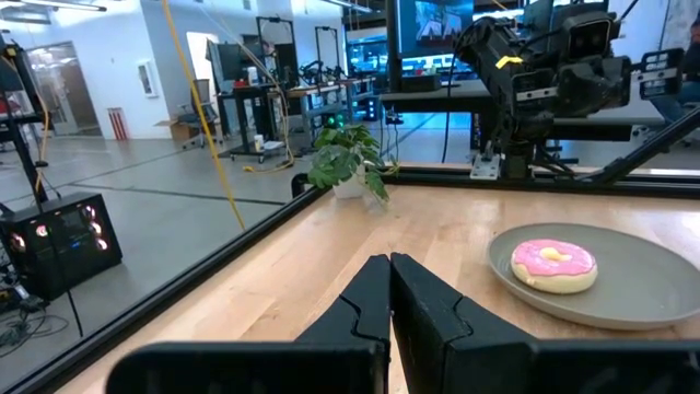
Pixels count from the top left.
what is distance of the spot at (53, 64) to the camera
~5.10 m.
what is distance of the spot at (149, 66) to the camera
~5.25 m.
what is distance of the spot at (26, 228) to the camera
~2.00 m.
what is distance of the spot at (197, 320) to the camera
~0.40 m.
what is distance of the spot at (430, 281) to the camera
~0.08 m.
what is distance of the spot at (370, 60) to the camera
~4.70 m.
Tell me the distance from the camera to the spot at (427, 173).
~0.81 m.
